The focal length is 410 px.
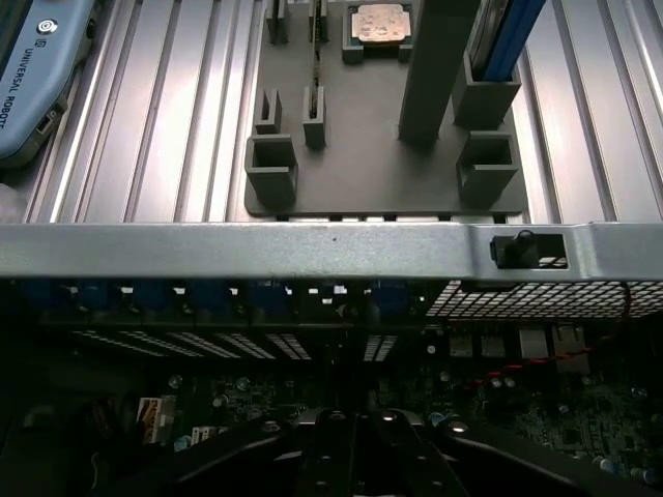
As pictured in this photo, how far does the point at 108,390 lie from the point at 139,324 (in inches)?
3.37

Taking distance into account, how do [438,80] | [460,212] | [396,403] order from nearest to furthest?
[396,403] → [438,80] → [460,212]

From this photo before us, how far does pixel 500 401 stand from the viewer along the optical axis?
0.231 m

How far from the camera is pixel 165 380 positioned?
9.67 inches

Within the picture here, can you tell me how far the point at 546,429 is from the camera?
0.740 ft

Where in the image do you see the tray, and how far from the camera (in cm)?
[372, 167], 31.4 cm

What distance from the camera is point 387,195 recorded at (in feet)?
1.001

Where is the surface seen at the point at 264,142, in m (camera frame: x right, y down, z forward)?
(-0.045, -0.077, 0.282)

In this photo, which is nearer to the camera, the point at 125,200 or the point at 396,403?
the point at 396,403

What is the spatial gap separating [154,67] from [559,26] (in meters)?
0.369

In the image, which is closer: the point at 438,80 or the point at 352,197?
the point at 438,80

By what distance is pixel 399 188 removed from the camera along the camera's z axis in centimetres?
30.6

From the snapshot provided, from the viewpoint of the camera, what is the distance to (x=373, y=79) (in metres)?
0.345

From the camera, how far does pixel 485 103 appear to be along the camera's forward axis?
0.989 ft

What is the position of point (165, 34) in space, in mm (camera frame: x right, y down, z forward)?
(-156, -207, 382)

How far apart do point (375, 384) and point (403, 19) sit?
0.301 metres

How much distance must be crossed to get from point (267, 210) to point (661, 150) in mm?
306

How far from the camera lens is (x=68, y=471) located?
0.586ft
